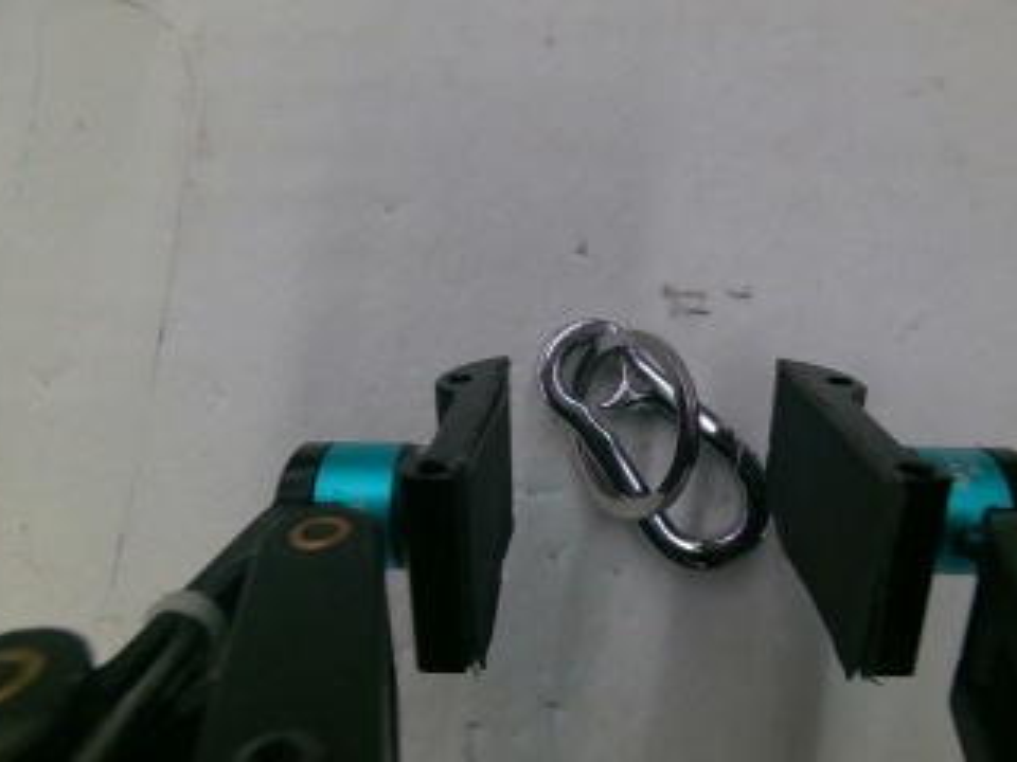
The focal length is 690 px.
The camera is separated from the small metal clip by 11.9 centimetres.
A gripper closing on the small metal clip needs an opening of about 2.3 centimetres.
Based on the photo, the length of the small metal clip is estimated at 4.9 centimetres.
